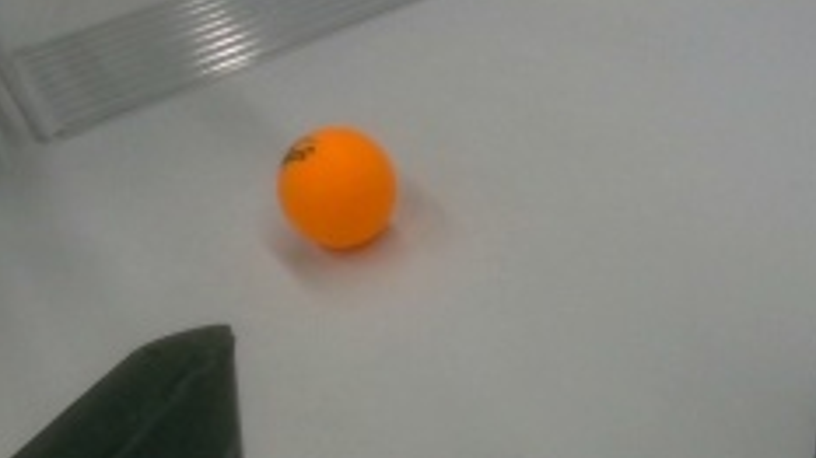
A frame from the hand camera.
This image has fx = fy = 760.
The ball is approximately 3.9cm in width.
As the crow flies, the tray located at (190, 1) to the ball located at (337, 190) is 22.6cm.
